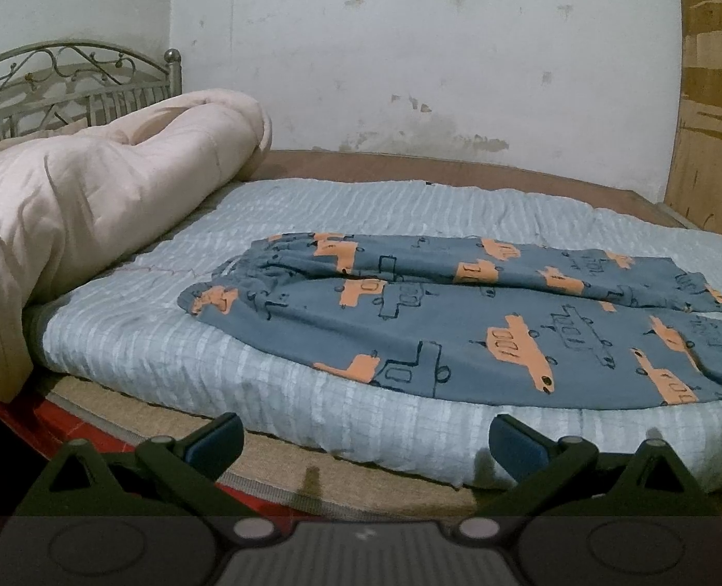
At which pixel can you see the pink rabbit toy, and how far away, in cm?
Pink rabbit toy not visible.
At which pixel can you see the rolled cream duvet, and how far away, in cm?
(84,214), 37.6 cm
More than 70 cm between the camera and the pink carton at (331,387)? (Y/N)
Not visible.
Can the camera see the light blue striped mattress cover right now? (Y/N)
Y.
